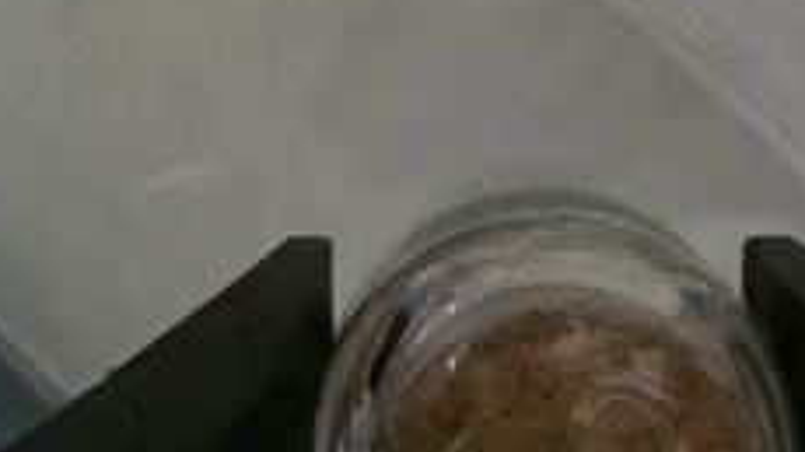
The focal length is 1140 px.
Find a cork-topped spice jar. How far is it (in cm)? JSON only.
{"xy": [554, 425], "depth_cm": 7.4}
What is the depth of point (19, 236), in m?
0.205
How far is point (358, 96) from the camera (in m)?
0.190
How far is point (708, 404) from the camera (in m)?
0.074
